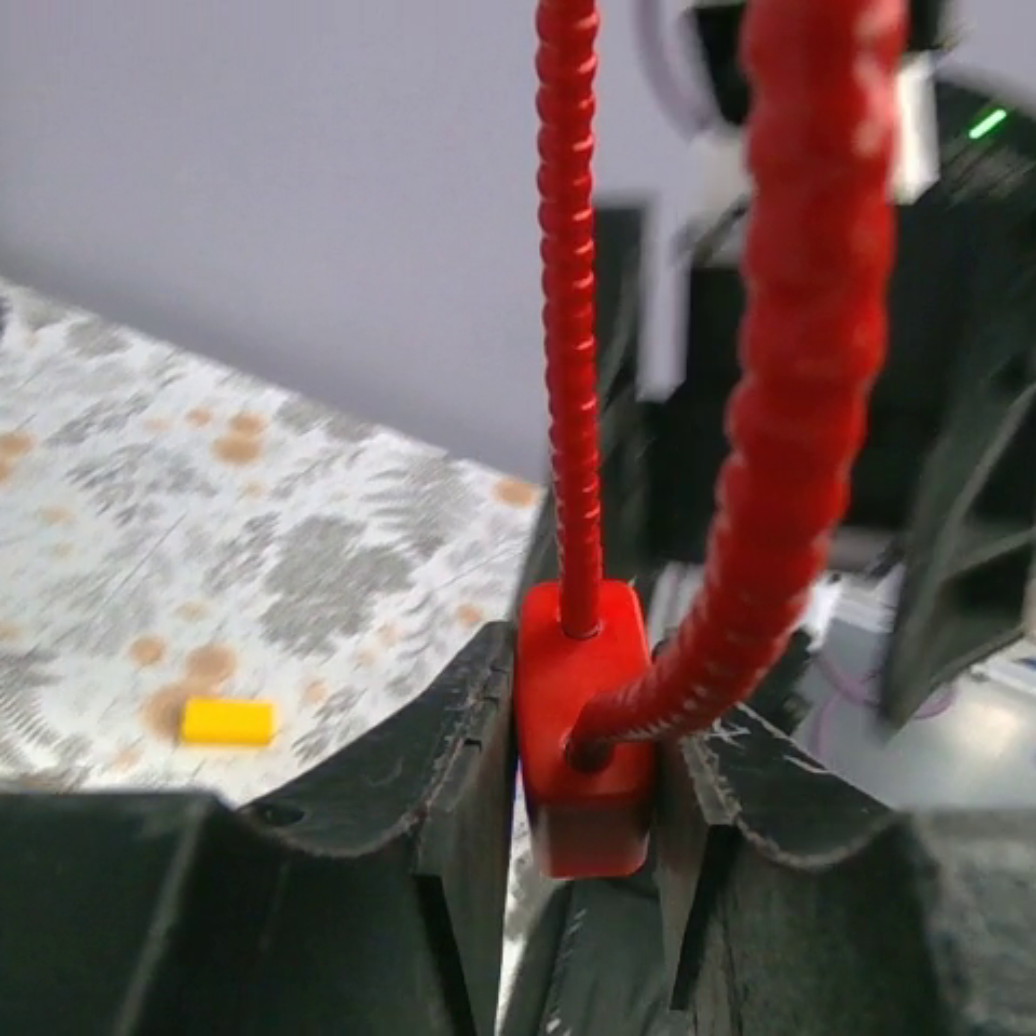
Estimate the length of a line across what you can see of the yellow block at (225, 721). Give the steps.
True span: about 5.0 cm
Endpoints: (182, 721), (273, 721)
Apparent span = 273 - 182 = 91 px
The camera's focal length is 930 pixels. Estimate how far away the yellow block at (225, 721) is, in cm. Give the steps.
Distance = focal length * true span / apparent span = 930 * 5.0 / 91 = 51.1 cm
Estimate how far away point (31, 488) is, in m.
0.658
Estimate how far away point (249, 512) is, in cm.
71.1
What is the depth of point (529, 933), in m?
0.511
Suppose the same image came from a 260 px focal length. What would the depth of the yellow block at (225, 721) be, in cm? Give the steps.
Distance = focal length * true span / apparent span = 260 * 5.0 / 91 = 14.3 cm
